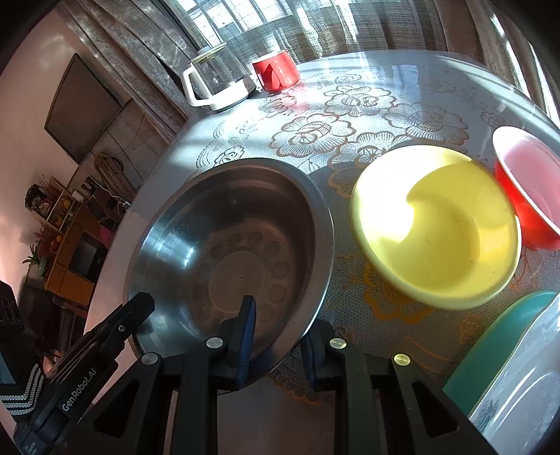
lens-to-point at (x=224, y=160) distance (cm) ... 30
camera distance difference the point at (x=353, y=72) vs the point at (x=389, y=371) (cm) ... 26
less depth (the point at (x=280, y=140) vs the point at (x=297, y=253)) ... point at (x=297, y=253)
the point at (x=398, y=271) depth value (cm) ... 12
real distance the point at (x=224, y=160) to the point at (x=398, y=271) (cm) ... 28
